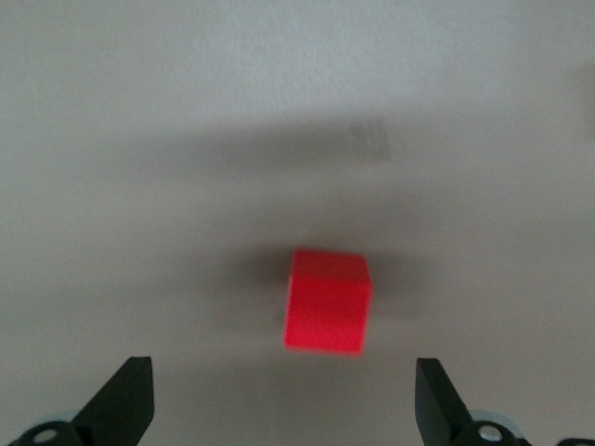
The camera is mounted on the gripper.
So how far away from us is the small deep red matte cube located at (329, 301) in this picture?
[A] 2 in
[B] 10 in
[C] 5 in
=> [B]
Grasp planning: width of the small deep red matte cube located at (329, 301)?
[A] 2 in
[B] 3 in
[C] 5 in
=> [A]
